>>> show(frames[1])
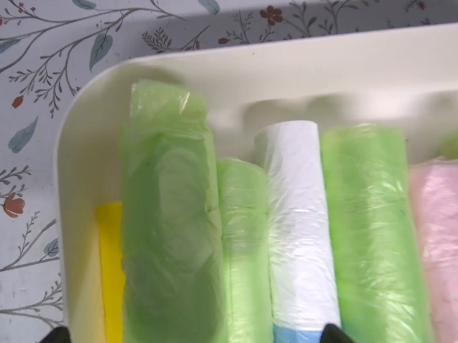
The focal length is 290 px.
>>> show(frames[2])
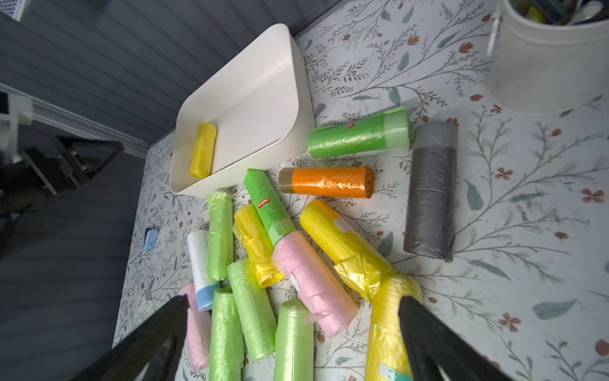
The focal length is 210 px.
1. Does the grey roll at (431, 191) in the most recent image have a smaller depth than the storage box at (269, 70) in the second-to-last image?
No
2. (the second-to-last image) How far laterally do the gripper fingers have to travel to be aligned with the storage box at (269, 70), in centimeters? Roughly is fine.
Right 5 cm
